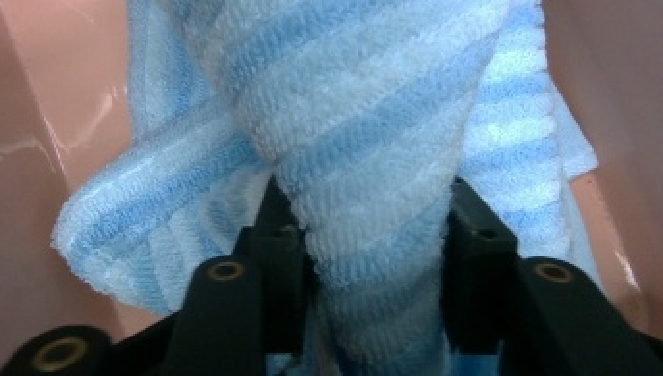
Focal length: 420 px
**Question:** how far away is pixel (359, 361) from the camera in this shot
[centimeters]
**Answer:** around 8.6 cm

**Question:** Give the depth of pixel (376, 245) relative to the camera. [centimeters]
**Answer:** around 8.0 cm

**Question:** Tell me the distance from the camera to pixel (465, 218). [centimeters]
**Answer:** around 8.1 cm

**Question:** Depth to the towel at (372, 120), please. [centimeters]
**Answer:** around 7.8 cm

